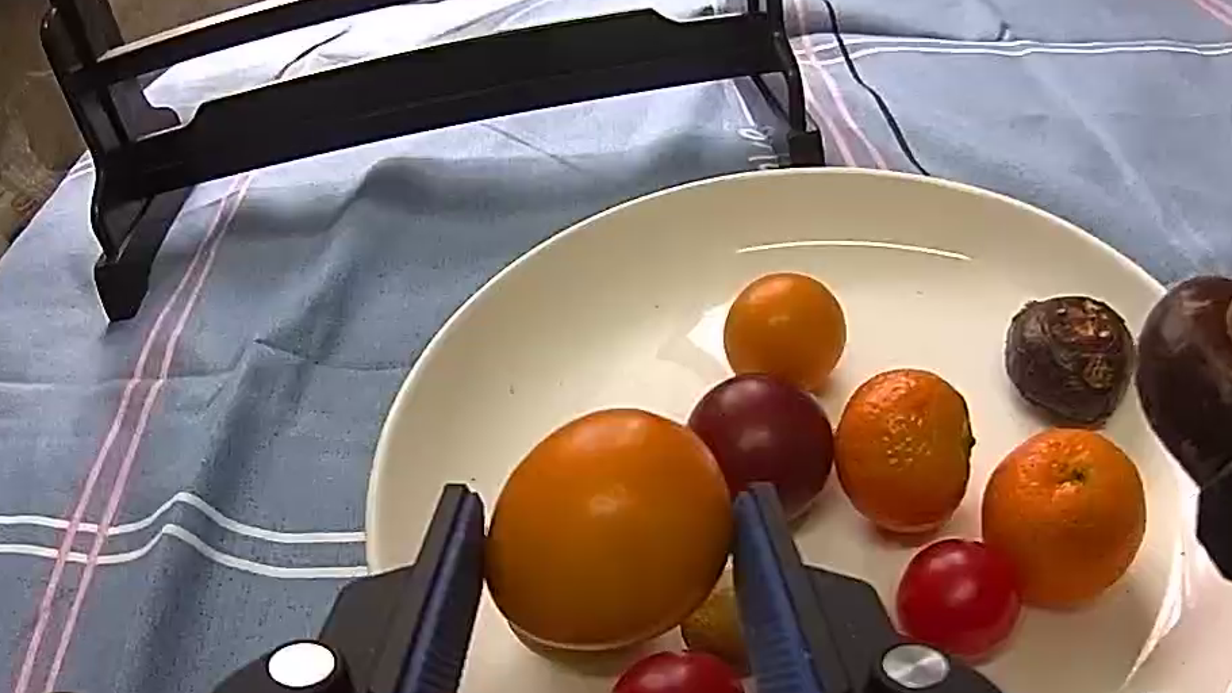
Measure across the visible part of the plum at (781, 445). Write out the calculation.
Physical span ~ 3.9 cm
Endpoints: (695, 408), (833, 468)
Span in pixels = sqrt((833 - 695)**2 + (468 - 408)**2) = 150 px
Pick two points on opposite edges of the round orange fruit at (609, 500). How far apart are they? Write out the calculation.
Physical span ~ 3.6 cm
Endpoints: (609, 410), (609, 655)
Span in pixels = 655 - 410 = 245 px
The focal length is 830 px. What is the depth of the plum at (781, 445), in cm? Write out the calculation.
Distance from the camera = focal length * physical span / span in pixels = 830 * 3.9 / 150 = 21.6 cm
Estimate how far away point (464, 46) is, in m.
0.384
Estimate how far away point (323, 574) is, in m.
0.237
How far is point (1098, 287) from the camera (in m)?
0.247
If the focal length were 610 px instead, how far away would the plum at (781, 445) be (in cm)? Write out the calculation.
Distance from the camera = focal length * physical span / span in pixels = 610 * 3.9 / 150 = 15.9 cm
